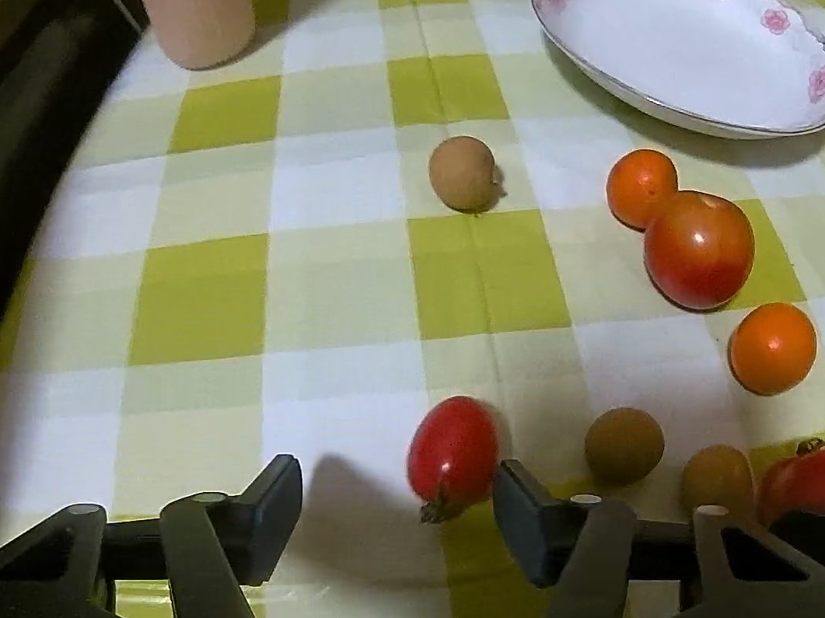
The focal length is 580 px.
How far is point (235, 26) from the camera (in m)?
0.279
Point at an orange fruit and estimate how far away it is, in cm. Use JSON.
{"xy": [775, 340], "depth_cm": 17.0}
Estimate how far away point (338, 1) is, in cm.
31.8
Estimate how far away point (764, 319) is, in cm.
17.4
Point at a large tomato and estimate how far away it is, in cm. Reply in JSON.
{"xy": [697, 242], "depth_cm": 18.1}
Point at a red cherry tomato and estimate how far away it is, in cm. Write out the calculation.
Location: (451, 463)
Endpoints: (452, 396), (452, 516)
Size in the image = 516 - 396 = 120 px
Real size: about 3.6 cm
Depth = focal length * real size / size in the image = 580 * 3.6 / 120 = 17.4 cm
